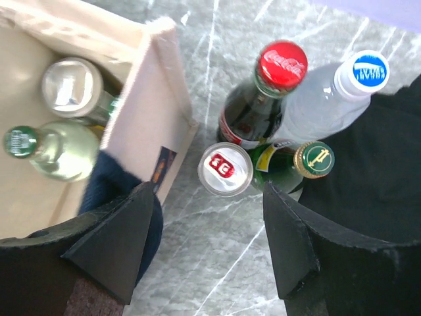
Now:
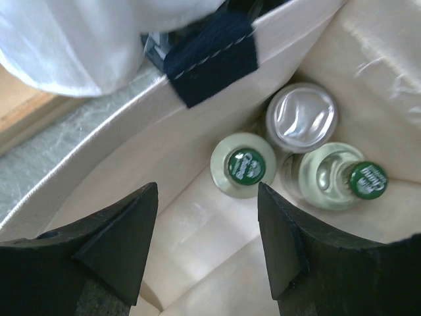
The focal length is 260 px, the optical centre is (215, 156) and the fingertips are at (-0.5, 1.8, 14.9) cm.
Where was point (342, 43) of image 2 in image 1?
out of view
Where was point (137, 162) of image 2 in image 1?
out of view
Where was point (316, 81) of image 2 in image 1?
[69, 54]
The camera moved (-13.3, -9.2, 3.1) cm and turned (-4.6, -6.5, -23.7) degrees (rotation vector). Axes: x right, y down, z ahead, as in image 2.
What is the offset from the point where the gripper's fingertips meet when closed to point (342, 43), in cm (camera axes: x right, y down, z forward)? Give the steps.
In image 1: out of view, so can't triangulate
Estimated depth ≈ 13.1 cm
Right of the camera = (x - centre x) * depth / focal length = (342 - 215) * 13.1 / 260 = 6.4 cm
Down from the camera = (y - centre y) * depth / focal length = (43 - 156) * 13.1 / 260 = -5.7 cm
From the fingertips = (right, down, depth) - fingertips = (6.4, -5.7, 13.1) - (-0.5, 1.8, 14.9) = (6.9, -7.5, -1.8) cm
Is that point where the fingertips would close? no
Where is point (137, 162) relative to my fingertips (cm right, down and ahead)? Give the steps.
In image 1: out of view, so can't triangulate
Estimated depth ≈ 16.0 cm
Right of the camera = (x - centre x) * depth / focal length = (137 - 215) * 16.0 / 260 = -4.8 cm
Down from the camera = (y - centre y) * depth / focal length = (162 - 156) * 16.0 / 260 = 0.4 cm
From the fingertips = (right, down, depth) - fingertips = (-4.8, 0.4, 16.0) - (-0.5, 1.8, 14.9) = (-4.3, -1.4, 1.1) cm
Is that point where the fingertips would close? no
